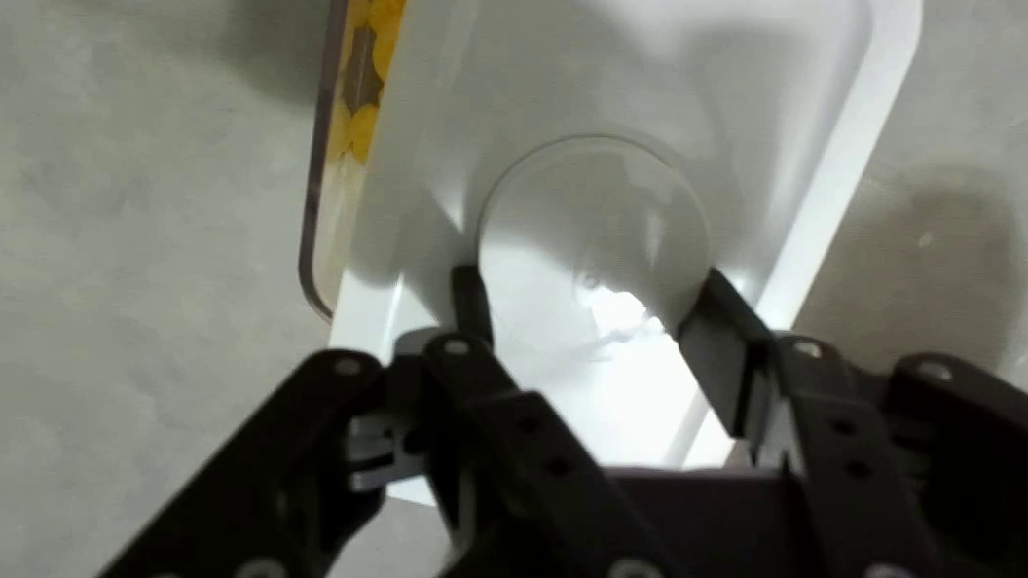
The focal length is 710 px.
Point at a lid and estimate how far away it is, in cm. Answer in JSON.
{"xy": [662, 24], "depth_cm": 15.7}
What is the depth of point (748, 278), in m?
0.176
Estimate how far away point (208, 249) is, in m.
0.353
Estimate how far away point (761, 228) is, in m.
0.173
